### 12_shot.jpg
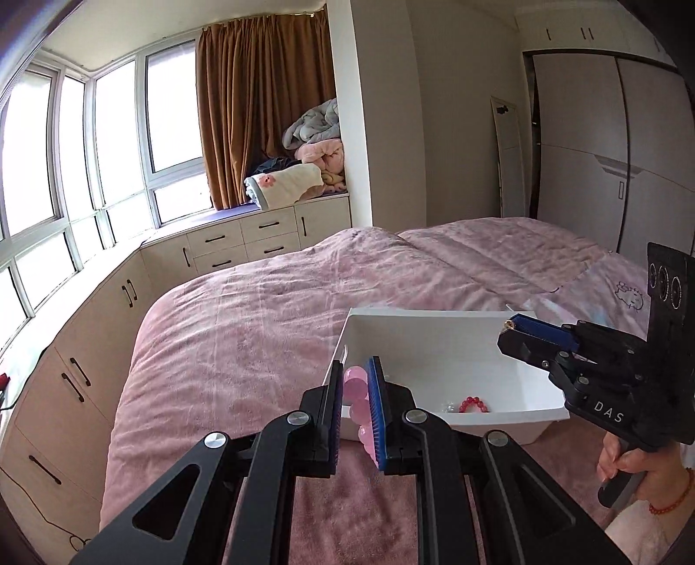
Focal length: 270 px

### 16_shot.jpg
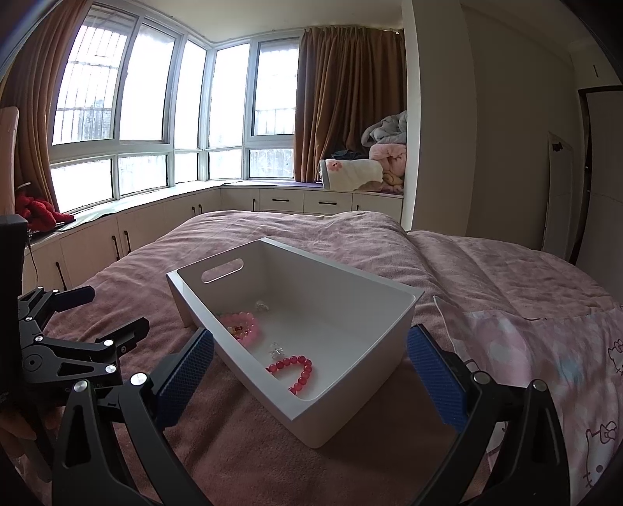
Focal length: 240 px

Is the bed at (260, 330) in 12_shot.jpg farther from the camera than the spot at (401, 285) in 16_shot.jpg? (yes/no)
Yes.
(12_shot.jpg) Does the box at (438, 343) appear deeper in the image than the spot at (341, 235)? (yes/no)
No.
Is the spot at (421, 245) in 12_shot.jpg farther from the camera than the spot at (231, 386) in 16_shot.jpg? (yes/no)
Yes.
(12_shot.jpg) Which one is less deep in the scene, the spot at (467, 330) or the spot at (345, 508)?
The spot at (345, 508).
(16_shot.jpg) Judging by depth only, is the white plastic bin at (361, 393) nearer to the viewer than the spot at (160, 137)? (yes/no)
Yes.
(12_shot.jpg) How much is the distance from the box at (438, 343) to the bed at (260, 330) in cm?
34.1 cm.
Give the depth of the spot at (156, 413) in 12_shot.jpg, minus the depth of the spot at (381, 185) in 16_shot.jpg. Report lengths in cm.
-129.0 cm.
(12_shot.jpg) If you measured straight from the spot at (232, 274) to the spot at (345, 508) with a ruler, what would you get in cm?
68.2 cm.
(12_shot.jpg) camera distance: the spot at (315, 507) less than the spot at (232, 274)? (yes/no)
Yes.
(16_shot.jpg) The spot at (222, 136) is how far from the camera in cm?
227.3 cm.
